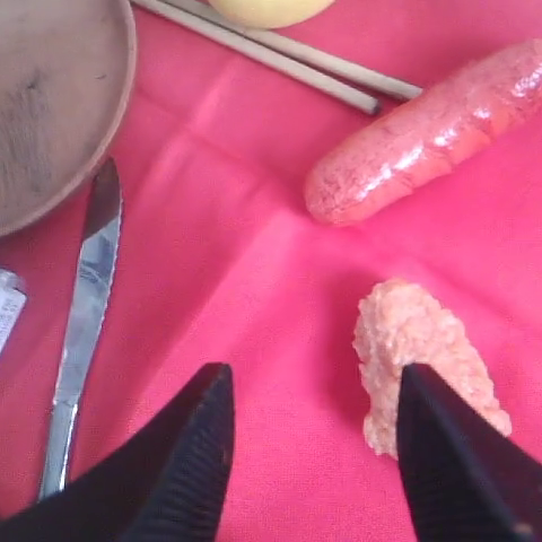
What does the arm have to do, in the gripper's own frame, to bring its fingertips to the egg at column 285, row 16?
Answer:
In the end effector's own frame, reaching the egg at column 285, row 16 takes a move of 1.1 cm to the left, 8.2 cm up and 13.1 cm forward.
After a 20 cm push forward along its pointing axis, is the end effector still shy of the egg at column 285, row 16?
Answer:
Nope.
